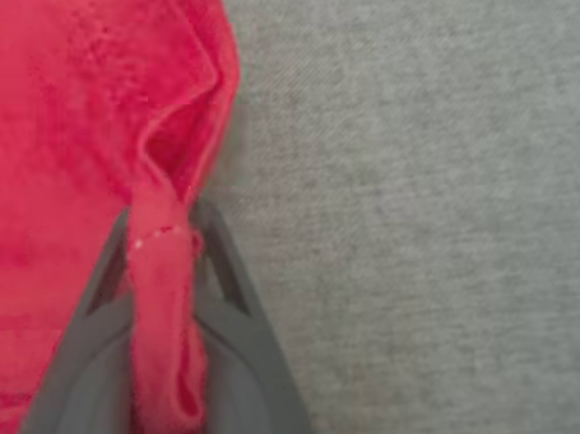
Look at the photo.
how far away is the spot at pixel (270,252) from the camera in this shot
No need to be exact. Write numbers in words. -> one hundred ten millimetres
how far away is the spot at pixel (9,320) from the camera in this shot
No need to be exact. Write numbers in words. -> one hundred five millimetres
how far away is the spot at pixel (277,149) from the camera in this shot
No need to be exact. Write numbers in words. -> one hundred twenty millimetres
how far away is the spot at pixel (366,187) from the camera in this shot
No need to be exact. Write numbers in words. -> one hundred seventeen millimetres
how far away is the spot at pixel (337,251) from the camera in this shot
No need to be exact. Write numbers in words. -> one hundred eleven millimetres
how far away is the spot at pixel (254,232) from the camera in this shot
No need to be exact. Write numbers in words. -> one hundred twelve millimetres
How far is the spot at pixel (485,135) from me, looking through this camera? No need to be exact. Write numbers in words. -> one hundred twenty-two millimetres
